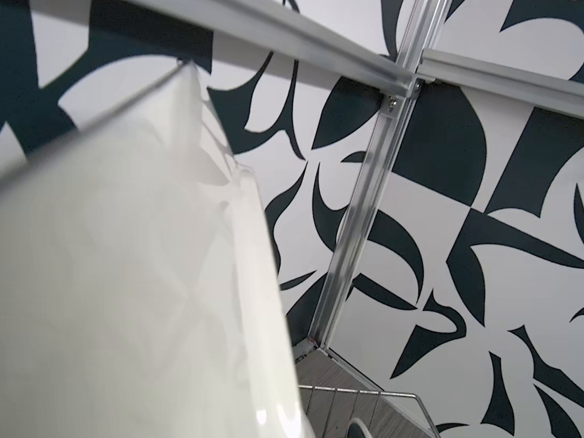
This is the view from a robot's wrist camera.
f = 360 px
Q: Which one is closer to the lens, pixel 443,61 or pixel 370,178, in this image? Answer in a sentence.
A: That's pixel 443,61.
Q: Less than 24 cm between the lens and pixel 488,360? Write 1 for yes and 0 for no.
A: 0
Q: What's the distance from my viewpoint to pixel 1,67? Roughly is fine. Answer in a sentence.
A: That's 20 cm.
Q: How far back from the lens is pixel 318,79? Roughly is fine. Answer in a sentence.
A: The depth is 41 cm.
